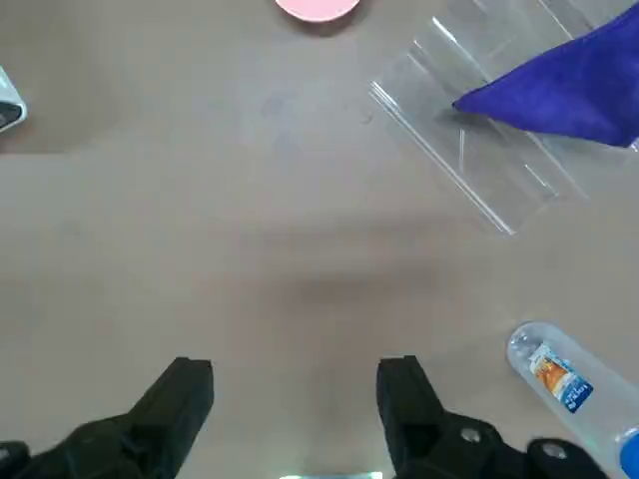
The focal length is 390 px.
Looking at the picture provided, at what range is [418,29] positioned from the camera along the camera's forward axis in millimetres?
504

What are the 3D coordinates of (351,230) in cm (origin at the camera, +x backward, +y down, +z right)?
(-56.8, -2.0, 4.3)

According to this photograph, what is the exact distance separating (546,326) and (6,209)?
2.720 ft

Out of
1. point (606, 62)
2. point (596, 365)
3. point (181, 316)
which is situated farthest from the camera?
point (181, 316)

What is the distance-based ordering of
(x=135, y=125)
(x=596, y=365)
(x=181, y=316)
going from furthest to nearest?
(x=181, y=316), (x=135, y=125), (x=596, y=365)

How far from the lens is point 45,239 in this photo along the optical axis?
57.8cm

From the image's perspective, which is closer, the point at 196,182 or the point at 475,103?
the point at 475,103

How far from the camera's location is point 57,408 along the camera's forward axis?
64.4cm

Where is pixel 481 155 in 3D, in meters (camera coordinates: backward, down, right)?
(-0.540, -0.124, 0.223)

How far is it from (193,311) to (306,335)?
7.08 inches

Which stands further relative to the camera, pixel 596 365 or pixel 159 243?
pixel 159 243

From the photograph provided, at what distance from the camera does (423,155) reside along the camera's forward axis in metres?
0.542

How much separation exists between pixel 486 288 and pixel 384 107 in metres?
0.310

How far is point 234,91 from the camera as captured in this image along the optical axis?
526mm

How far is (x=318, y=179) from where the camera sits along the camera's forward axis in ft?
1.812

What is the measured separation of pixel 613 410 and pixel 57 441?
2.700ft

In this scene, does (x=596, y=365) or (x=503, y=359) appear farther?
(x=503, y=359)

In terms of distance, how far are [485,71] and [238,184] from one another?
1.222ft

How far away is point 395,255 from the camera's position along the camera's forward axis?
576 millimetres

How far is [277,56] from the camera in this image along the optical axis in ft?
1.690

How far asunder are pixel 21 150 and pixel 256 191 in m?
0.340

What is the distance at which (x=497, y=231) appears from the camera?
565 millimetres

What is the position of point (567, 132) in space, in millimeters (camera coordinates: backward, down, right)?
(-436, -127, 279)
